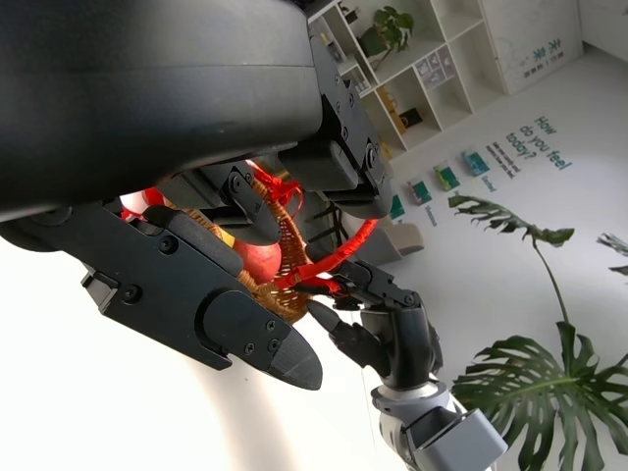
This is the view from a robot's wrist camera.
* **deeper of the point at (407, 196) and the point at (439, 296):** point at (407, 196)
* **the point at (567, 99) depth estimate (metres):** 3.31
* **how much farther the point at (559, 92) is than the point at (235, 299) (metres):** 3.29
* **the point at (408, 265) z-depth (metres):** 3.27
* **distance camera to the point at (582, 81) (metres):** 3.33
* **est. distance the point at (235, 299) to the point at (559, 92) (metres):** 4.13
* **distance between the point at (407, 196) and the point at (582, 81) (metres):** 1.77
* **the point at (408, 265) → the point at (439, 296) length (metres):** 0.41
